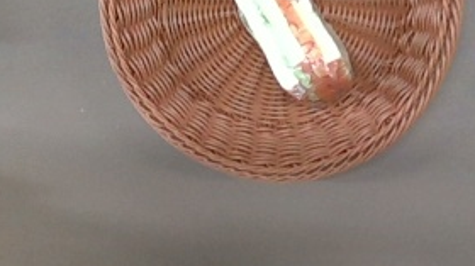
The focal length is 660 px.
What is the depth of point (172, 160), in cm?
63.0
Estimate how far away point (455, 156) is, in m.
0.598
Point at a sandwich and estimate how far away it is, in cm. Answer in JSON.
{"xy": [290, 16], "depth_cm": 48.6}
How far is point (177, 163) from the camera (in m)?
0.630
